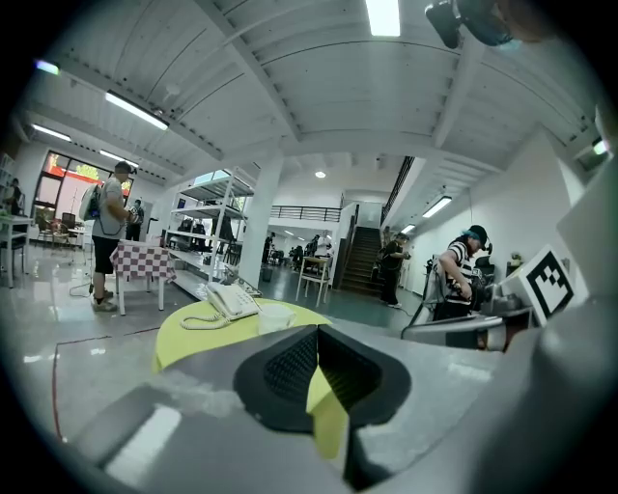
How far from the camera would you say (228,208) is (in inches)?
66.88

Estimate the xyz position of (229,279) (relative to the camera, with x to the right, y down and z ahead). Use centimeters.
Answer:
(-108.6, 42.9, 176.8)

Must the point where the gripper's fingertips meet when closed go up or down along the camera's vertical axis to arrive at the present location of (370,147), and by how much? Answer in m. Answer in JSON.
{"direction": "up", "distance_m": 1.375}

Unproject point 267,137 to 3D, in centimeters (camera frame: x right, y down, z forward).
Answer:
(-72.6, -185.9, 206.7)

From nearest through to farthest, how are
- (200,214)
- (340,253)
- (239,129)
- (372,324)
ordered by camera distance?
(372,324) → (239,129) → (200,214) → (340,253)

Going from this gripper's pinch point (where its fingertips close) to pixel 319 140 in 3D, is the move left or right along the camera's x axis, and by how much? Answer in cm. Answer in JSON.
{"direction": "right", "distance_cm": 10.7}

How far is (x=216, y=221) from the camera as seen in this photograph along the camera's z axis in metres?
1.652

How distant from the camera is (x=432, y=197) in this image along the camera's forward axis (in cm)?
254.9

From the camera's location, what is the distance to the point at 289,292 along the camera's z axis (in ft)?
8.080

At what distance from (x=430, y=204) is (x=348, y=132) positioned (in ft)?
8.734

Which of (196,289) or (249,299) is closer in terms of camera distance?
(249,299)

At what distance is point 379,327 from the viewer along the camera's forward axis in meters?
1.533

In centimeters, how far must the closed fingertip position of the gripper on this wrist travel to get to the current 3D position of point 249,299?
52.6

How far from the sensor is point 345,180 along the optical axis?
608.2 cm

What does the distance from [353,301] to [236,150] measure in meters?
3.718

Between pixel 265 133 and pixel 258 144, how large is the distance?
0.973ft

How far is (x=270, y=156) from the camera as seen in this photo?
6.718ft

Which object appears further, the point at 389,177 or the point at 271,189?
the point at 389,177

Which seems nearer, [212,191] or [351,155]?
[212,191]

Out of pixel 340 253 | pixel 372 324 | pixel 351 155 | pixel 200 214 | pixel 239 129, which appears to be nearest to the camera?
pixel 372 324

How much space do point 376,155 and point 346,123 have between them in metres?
4.274

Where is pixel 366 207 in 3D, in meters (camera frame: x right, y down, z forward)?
(2.341, -1.664, 5.823)

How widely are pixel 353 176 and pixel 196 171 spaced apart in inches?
229.35

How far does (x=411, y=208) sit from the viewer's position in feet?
10.574

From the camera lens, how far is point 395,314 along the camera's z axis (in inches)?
81.22

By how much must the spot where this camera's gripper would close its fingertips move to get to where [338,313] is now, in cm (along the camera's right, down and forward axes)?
(36.9, 85.6, 177.5)

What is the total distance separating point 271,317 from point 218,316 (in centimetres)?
20.6
